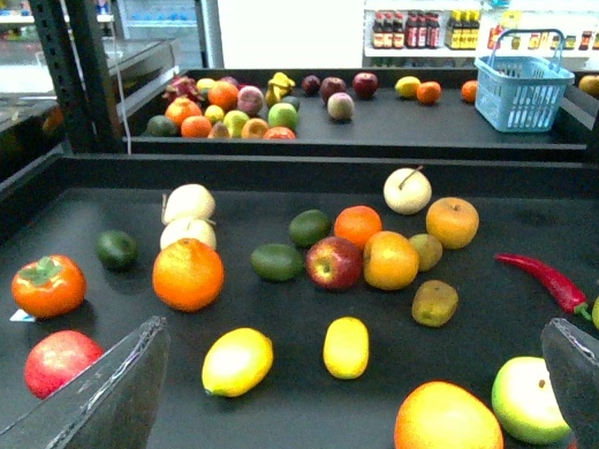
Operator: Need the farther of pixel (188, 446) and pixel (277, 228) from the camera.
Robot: Pixel (277, 228).
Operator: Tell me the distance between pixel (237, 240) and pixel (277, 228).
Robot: 8 cm.
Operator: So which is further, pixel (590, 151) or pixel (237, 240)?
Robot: Pixel (590, 151).
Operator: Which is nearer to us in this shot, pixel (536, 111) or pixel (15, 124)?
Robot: Pixel (15, 124).
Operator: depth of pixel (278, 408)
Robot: 55 cm.
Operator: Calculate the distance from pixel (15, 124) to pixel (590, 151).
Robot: 137 cm.
